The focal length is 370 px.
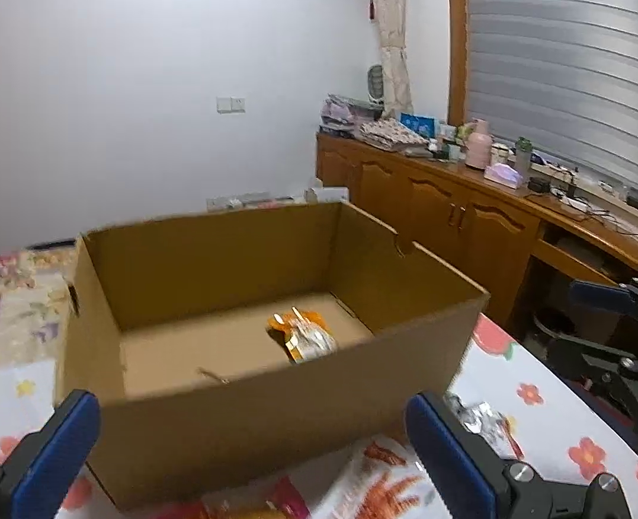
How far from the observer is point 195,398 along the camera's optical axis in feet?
0.536

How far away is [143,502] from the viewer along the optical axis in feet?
0.623

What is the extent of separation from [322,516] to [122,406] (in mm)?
143

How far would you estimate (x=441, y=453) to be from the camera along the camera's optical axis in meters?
0.084

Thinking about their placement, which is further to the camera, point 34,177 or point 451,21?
point 451,21

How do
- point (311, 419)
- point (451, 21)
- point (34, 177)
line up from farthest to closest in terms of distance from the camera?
point (451, 21), point (34, 177), point (311, 419)

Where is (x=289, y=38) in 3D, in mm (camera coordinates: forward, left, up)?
(1952, 120, 1366)

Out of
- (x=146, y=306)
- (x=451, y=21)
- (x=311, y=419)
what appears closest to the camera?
(x=311, y=419)

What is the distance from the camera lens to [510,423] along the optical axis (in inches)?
11.94

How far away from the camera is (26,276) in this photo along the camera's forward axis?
87.6 cm

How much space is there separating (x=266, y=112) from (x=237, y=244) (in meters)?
1.925

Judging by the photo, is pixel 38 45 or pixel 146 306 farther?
pixel 38 45

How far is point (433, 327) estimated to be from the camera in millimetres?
242

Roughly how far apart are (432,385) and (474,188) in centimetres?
132.8

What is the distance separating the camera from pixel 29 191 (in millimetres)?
1485

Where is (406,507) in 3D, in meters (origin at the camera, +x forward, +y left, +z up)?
(0.208, -0.070, -0.170)

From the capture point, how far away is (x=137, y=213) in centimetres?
192.0

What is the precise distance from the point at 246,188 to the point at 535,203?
167.3 cm

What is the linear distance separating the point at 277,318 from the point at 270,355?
4.6 cm

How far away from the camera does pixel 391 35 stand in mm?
1867

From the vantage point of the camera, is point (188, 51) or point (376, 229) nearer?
point (376, 229)

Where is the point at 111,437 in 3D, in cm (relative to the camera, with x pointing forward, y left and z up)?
(14.9, 10.5, -9.2)

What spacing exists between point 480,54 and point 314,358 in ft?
6.868
